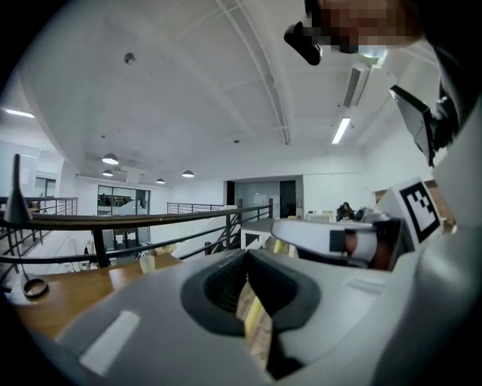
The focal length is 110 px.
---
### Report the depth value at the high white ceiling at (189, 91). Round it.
1.9 m

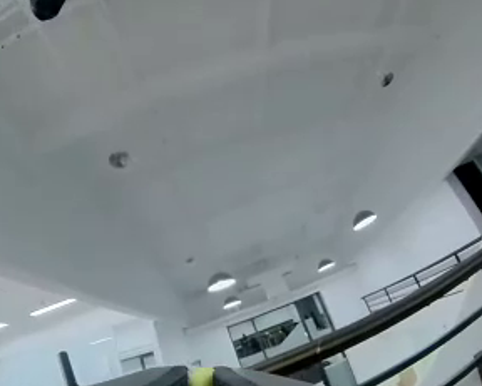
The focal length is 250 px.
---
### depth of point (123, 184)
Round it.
3.1 m

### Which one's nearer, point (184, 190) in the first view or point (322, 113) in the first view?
Point (322, 113) in the first view

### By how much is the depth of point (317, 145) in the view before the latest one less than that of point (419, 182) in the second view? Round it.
1.0 m

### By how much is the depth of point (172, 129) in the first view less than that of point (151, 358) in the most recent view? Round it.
1.3 m

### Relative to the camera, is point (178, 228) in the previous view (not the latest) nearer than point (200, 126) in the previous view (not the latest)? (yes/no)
No

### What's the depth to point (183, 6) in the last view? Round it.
1.9 m

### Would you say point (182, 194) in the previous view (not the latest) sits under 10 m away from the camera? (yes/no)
Yes

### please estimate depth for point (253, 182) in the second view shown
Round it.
4.3 m

